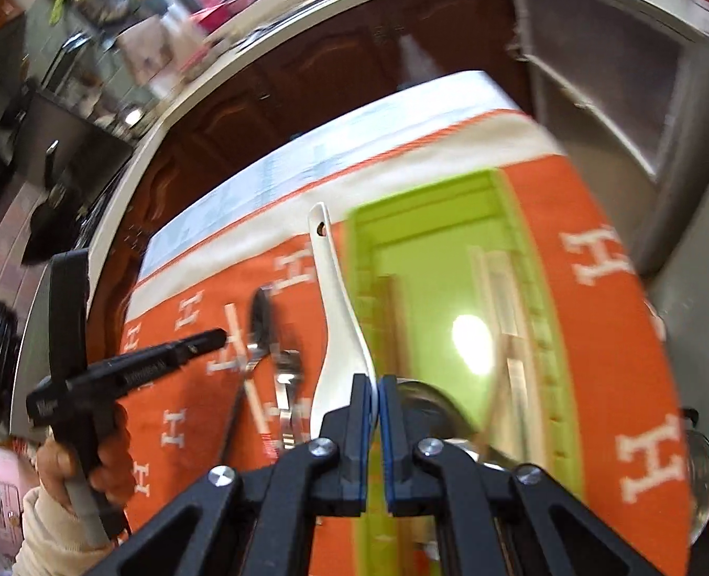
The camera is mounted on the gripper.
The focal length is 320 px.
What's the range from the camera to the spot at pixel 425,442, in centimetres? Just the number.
8.0

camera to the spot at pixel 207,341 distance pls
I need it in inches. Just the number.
9.4

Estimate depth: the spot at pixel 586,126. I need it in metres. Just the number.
0.560

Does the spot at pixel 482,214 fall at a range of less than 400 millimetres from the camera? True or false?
True

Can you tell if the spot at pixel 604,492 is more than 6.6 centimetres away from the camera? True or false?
True

